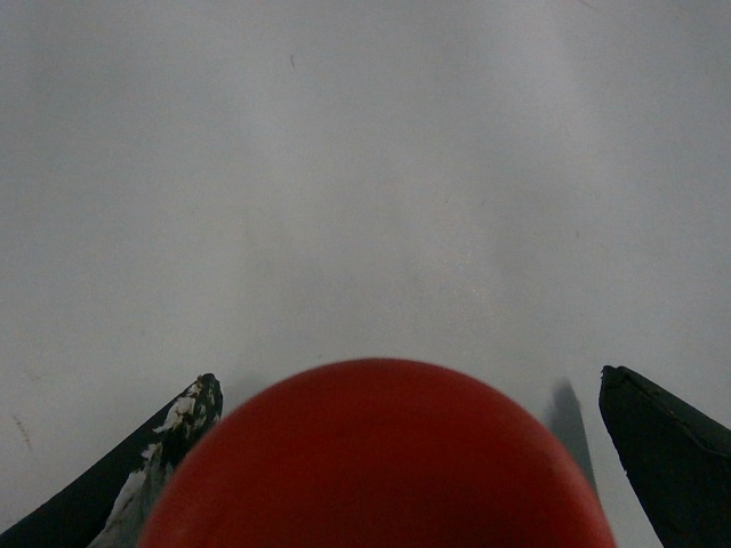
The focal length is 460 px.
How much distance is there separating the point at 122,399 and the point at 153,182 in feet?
0.18

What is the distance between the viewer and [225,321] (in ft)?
0.37

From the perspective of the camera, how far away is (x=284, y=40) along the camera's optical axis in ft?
0.44

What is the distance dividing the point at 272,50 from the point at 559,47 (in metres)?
0.09

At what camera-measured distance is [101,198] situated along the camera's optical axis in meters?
0.12

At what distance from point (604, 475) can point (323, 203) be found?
0.305 feet

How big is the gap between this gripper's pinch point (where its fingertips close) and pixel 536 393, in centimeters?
3.0

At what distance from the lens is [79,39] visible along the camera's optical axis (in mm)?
131

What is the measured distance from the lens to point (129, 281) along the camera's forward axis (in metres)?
0.11

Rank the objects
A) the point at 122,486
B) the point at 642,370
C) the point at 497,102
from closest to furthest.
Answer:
the point at 122,486, the point at 642,370, the point at 497,102

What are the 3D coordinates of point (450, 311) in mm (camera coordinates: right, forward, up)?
(19, 115, -7)

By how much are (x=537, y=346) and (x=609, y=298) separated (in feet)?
0.08

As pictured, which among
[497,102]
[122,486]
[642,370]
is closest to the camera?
[122,486]

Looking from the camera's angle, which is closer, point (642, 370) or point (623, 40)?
point (642, 370)

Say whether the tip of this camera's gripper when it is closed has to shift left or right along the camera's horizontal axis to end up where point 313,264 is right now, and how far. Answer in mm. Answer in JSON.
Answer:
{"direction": "left", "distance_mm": 24}

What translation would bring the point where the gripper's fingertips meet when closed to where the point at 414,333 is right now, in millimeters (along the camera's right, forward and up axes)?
(0, 12, 10)

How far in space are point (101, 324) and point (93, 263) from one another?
1.6 centimetres

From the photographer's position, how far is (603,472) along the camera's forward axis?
102 mm

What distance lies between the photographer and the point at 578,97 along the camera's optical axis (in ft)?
0.45

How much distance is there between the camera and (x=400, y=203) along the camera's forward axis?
12.3cm

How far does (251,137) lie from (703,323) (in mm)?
129

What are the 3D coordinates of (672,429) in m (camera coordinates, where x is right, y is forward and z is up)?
(0.050, 0.078, -0.025)

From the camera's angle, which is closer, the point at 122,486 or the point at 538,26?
the point at 122,486

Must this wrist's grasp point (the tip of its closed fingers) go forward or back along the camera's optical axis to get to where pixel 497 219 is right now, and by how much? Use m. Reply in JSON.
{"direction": "forward", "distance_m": 0.023}

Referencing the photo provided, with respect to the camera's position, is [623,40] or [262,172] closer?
[262,172]

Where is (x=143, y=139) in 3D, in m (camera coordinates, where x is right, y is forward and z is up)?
(-0.063, 0.125, 0.039)

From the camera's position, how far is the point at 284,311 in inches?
4.47
